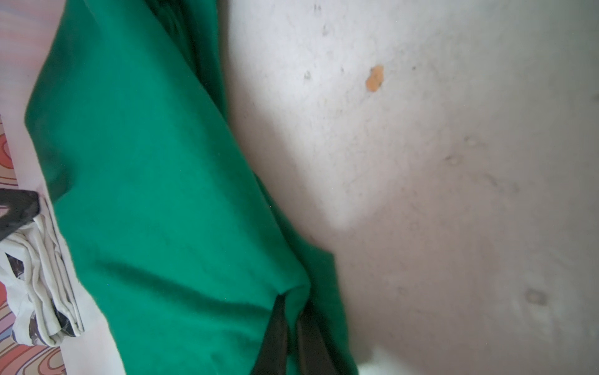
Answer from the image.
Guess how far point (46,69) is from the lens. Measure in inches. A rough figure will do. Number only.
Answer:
6
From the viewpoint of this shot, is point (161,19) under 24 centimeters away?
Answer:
Yes
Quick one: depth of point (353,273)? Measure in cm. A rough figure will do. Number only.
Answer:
9
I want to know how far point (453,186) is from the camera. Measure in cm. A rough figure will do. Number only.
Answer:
7
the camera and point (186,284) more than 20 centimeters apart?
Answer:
No
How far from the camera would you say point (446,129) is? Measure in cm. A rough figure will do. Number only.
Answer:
6
